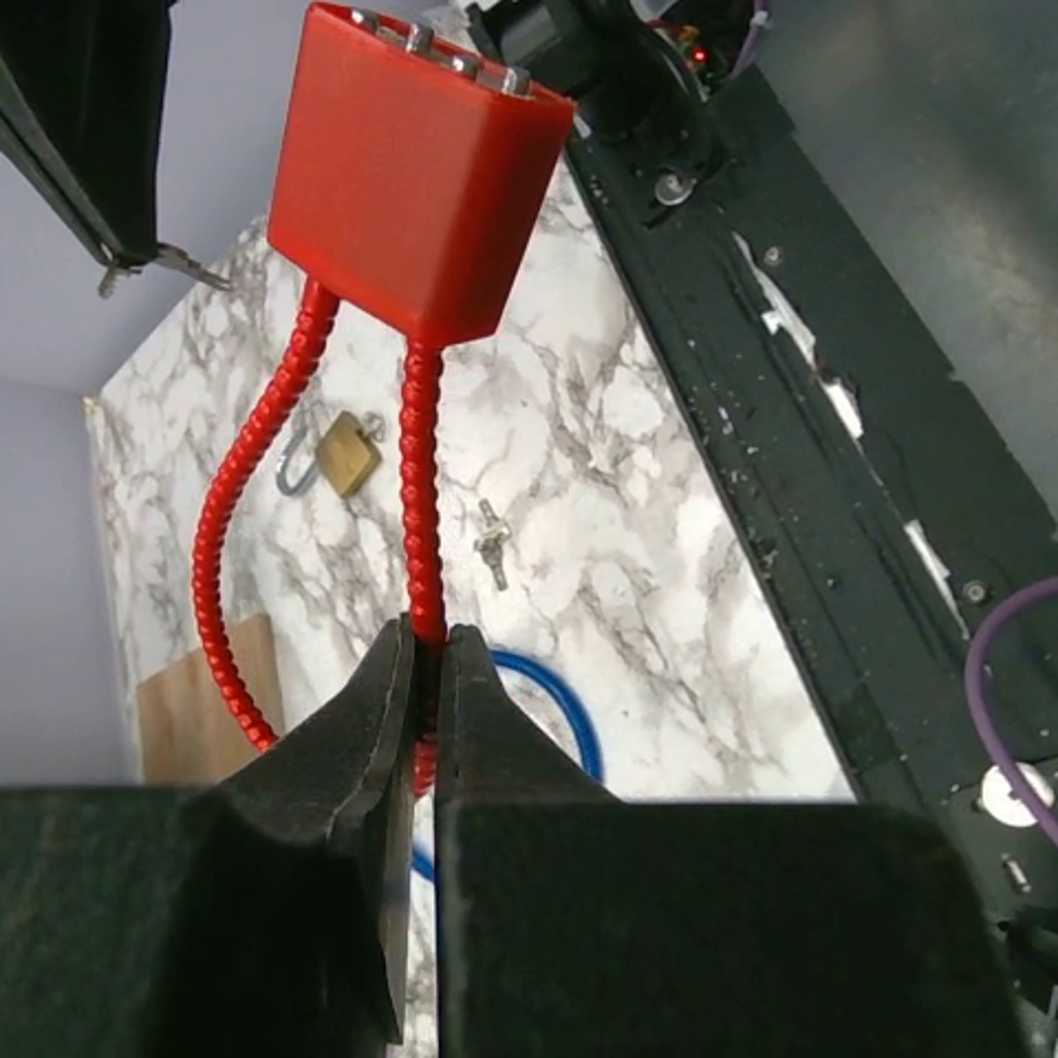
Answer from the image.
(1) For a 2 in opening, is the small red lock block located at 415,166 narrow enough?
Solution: Yes.
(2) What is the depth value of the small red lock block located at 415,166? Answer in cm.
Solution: 9.9 cm.
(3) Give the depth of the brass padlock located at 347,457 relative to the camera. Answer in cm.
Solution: 76.9 cm.
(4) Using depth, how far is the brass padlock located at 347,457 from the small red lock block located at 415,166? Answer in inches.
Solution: 26.7 in.
